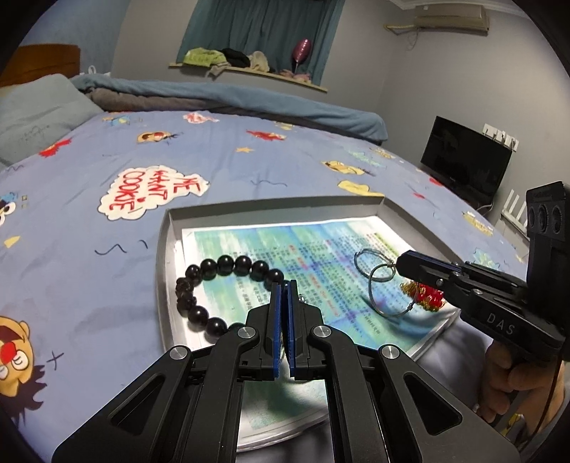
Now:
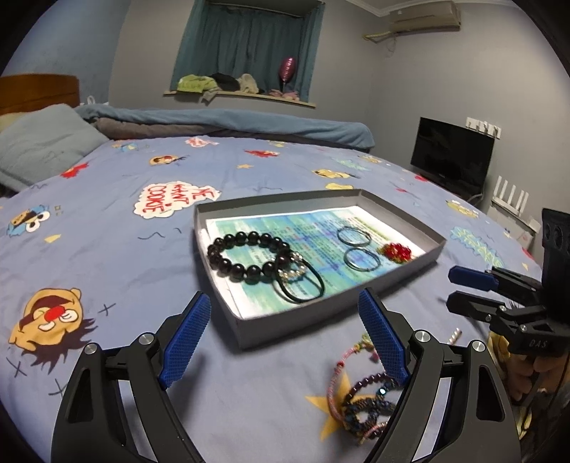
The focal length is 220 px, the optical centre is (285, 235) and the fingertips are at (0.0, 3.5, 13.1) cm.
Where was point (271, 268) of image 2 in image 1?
[265, 321]
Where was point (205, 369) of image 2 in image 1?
out of view
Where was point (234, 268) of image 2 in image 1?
[211, 324]
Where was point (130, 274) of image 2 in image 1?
[79, 310]
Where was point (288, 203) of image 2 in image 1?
[293, 210]
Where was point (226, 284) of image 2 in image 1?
[199, 345]
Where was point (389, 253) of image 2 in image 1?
[417, 294]
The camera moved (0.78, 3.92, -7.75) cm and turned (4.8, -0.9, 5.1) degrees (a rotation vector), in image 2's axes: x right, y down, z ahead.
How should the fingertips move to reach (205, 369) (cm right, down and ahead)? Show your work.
In image 1: out of view, so can't triangulate
Depth by eye ≈ 11.8 cm
Right of the camera ≈ -5.2 cm
Down from the camera ≈ 8.8 cm
Offset = (right, down, depth) - fingertips = (-5.2, 8.8, 11.8) - (0.0, 3.5, 13.1) = (-5.2, 5.3, -1.3) cm
Would closing now pinch that exact spot? no
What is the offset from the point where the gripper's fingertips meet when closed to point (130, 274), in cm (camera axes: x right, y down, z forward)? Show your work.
In image 1: (79, 310)
Lens distortion: too large to triangulate
Depth by eye ≈ 17.5 cm
Right of the camera ≈ -15.2 cm
Down from the camera ≈ 3.8 cm
Offset = (right, down, depth) - fingertips = (-15.2, 3.8, 17.5) - (0.0, 3.5, 13.1) = (-15.2, 0.3, 4.4) cm
Would closing now pinch that exact spot? no
